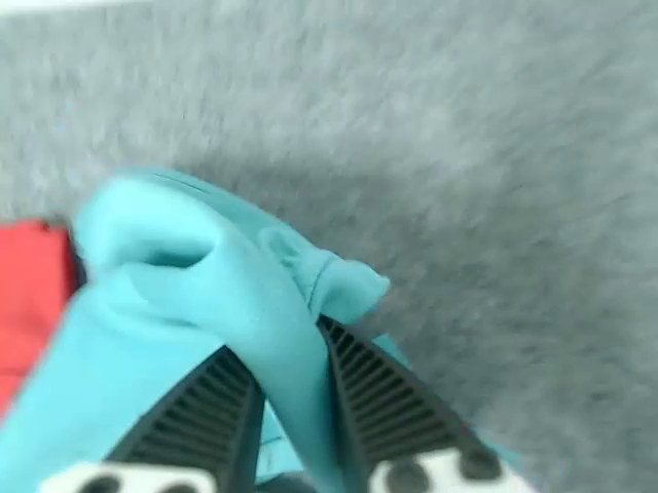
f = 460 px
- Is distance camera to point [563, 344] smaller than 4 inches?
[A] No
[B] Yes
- [A] No
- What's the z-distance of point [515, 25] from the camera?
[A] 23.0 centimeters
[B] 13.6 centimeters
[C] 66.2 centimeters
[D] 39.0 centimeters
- [A] 23.0 centimeters
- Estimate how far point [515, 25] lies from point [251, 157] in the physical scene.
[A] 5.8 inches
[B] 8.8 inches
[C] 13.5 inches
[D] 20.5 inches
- [A] 5.8 inches
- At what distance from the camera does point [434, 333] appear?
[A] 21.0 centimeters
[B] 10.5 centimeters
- [A] 21.0 centimeters
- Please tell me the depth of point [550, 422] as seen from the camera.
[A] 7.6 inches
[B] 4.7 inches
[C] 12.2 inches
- [A] 7.6 inches
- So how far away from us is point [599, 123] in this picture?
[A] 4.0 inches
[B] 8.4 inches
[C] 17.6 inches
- [B] 8.4 inches
